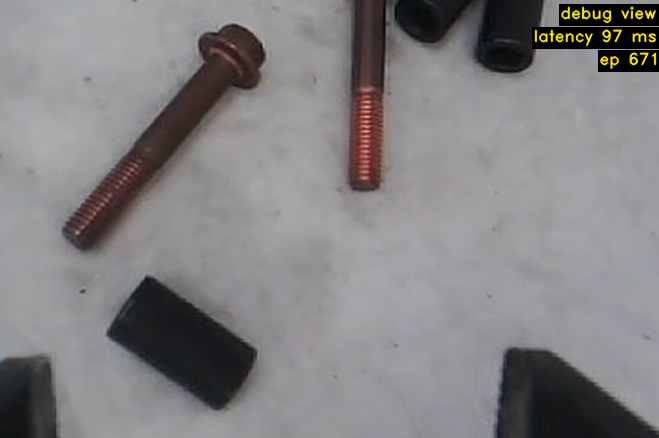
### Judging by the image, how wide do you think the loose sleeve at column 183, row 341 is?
About 1.7 centimeters.

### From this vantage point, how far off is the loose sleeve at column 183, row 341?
About 21.0 centimeters.

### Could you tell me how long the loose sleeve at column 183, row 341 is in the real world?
About 3.3 centimeters.

